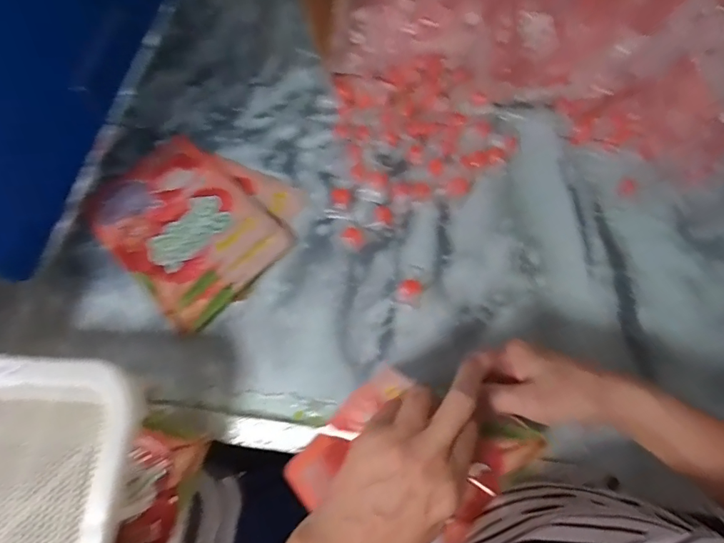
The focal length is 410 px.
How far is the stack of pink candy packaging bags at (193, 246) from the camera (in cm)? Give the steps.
Edge pixels: (161, 310), (296, 190)
Real size ≈ 21.9 cm
Apparent size = √((296 - 161)² + (310 - 190)²) = 181 px
Depth = focal length × real size / apparent size = 410 × 21.9 / 181 = 49.6 cm
